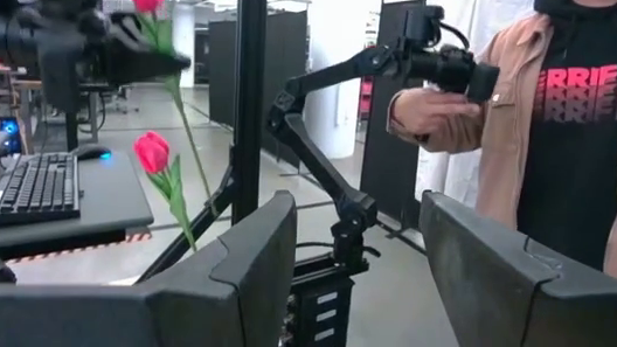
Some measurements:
Along the viewing direction, how far away is the red tulip at [151, 146]?
That's 483 mm.

Looking at the red tulip at [151, 146], how wide is it?
Close to 38 mm.

